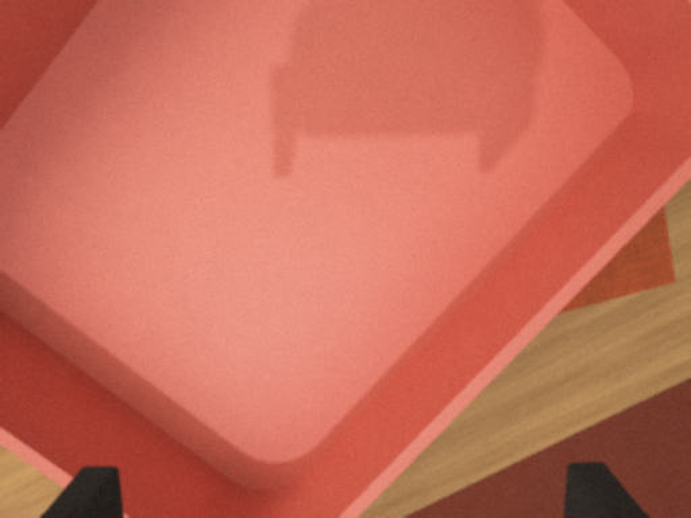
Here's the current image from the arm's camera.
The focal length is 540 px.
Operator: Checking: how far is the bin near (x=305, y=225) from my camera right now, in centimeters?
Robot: Depth: 26.4 cm.
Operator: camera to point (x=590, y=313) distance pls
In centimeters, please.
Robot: I'd say 28.2 cm.
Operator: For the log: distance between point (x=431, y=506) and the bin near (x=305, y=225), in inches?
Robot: Best guess: 46.0 in.
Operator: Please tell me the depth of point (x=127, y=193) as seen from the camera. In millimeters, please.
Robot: Looks like 258 mm.
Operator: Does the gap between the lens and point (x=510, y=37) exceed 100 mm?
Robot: yes
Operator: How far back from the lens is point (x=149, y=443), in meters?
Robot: I'd estimate 0.267 m.
